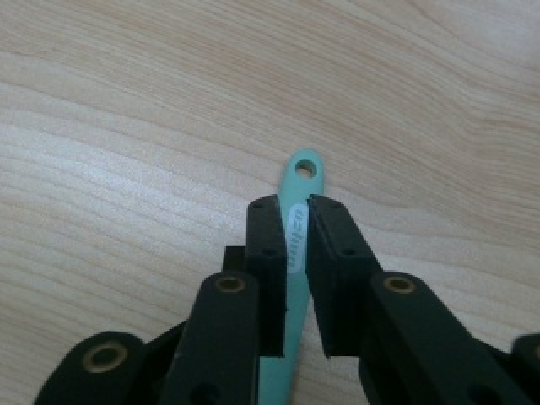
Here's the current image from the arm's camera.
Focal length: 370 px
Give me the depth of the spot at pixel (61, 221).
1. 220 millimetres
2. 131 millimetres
2
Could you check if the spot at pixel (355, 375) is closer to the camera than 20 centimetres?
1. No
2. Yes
2
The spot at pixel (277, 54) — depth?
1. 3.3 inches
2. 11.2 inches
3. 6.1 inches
3
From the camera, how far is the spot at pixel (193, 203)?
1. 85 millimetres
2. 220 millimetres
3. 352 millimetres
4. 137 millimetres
4
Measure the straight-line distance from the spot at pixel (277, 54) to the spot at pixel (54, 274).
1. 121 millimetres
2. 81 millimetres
1
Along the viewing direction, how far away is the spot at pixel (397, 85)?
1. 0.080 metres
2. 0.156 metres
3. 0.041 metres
2
